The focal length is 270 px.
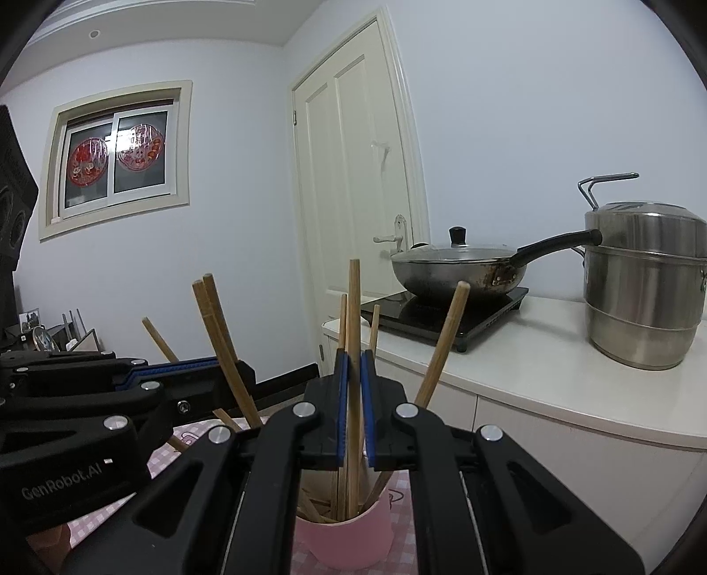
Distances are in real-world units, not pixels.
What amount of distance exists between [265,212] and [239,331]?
0.727 meters

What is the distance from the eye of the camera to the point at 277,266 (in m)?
1.621

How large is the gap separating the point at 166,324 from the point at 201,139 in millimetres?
1082

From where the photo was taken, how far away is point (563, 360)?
31.3 centimetres

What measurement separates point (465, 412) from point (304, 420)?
1.132ft

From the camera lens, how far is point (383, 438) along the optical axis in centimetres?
7.2

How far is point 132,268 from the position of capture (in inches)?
44.27

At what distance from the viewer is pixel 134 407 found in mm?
54

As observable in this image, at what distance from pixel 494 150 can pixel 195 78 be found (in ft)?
5.761

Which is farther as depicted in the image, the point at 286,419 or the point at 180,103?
the point at 180,103

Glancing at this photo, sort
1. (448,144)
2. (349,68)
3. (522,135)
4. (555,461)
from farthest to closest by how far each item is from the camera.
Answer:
(349,68) > (448,144) > (522,135) > (555,461)

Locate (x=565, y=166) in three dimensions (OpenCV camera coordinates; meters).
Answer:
(0.547, -0.313, 0.489)

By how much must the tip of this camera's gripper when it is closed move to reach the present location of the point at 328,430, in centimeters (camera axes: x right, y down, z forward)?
(-0.8, 0.6, -5.5)

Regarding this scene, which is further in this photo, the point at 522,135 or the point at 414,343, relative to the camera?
the point at 522,135

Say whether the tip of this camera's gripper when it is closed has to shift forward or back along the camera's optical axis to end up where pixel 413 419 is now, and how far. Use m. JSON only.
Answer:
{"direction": "back", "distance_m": 0.053}

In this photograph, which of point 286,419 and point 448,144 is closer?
point 286,419

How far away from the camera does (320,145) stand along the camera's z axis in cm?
131.8

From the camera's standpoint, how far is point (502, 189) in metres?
0.660

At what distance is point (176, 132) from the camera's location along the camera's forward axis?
1202mm

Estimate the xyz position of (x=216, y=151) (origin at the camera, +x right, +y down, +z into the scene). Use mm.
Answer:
(-798, -804, 1317)

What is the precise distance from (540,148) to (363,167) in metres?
0.743

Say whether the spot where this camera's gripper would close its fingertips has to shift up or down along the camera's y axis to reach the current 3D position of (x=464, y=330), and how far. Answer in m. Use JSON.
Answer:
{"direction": "down", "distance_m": 0.029}

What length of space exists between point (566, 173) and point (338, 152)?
3.319 ft

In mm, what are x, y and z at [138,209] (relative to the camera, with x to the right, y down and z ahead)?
(-1169, -432, 1108)

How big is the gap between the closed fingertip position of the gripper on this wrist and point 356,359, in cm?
1.0

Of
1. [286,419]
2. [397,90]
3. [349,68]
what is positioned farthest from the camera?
[349,68]

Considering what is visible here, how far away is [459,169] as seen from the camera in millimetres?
753
